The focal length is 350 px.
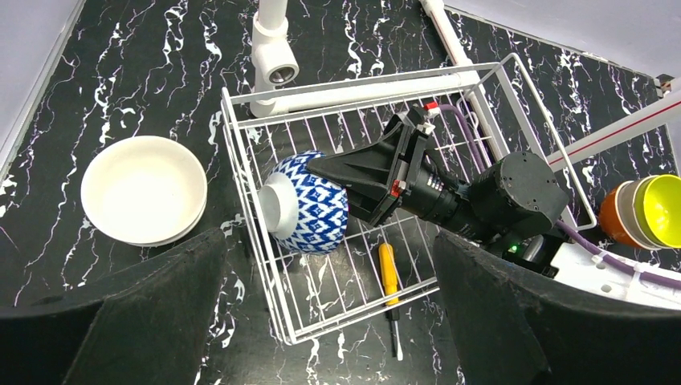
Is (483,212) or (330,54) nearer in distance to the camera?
(483,212)

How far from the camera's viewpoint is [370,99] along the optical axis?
0.53 m

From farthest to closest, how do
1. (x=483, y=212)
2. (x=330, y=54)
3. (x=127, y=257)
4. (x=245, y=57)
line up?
(x=330, y=54) → (x=245, y=57) → (x=127, y=257) → (x=483, y=212)

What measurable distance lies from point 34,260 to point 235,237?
213mm

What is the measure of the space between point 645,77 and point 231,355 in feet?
3.32

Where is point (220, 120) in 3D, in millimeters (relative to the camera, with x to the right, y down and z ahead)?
(-156, -103, 476)

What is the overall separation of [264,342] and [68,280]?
0.742ft

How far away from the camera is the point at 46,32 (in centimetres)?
43.6

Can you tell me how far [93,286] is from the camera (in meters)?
0.09

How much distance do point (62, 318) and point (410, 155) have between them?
12.89 inches

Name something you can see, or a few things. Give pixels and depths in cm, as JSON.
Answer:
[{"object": "white bowl", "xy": [144, 188], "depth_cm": 39.2}]

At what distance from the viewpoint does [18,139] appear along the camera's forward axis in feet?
1.32

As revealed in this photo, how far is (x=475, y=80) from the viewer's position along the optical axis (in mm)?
587

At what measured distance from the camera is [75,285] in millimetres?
375

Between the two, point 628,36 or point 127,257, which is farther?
point 628,36

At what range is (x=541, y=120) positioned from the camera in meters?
0.65

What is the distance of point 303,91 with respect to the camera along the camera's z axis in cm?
40.5

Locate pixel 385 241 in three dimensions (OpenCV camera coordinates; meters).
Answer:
(0.070, 0.064, 0.482)
